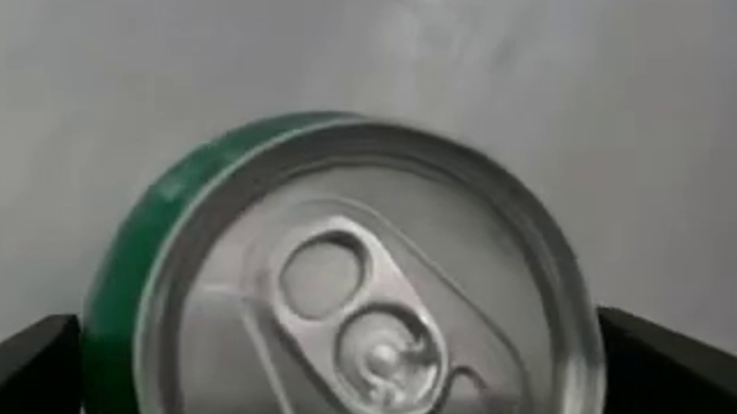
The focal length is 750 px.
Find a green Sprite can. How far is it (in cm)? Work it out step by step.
Position in the image: (345, 361)
Edges: (84, 365), (601, 365)
Apparent size = 601 − 84 = 517 px
Real size ≈ 6.4 cm
Depth = focal length × real size ÷ apparent size = 750 × 6.4 ÷ 517 = 9.3 cm
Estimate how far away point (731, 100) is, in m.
0.253
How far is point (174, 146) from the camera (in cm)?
20.9
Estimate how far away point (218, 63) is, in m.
0.215
